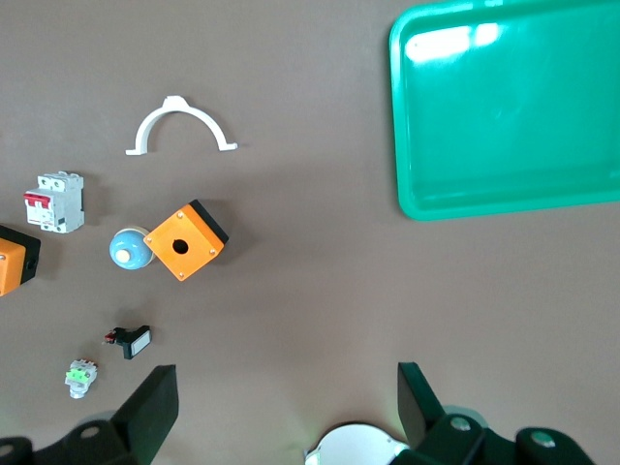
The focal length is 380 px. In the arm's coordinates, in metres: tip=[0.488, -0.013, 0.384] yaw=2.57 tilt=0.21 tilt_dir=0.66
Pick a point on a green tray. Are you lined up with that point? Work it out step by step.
Green tray: at (402, 146)
Where the gripper would land: (320, 192)
Offset right in the image ≈ 0.108 m
Offset up in the image ≈ 0.066 m
Image right, in the arm's axes = (cos(yaw), sin(yaw)) = (cos(2.57), sin(2.57)) = (-0.841, 0.541)
Image up, in the arm's axes = (-sin(yaw), cos(yaw)) = (-0.541, -0.841)
Move = offset right · image right + offset up · image up = 0.108 · (-0.841, 0.541) + 0.066 · (-0.541, -0.841) = (-0.127, 0.003) m
New position = tip + move = (0.488, -0.013) + (-0.127, 0.003) = (0.361, -0.010) m
Distance to move = √((-0.127)² + 0.003²) = 0.127 m
Lined up (within 0.02 m)? 0.127 ≥ 0.02, so no
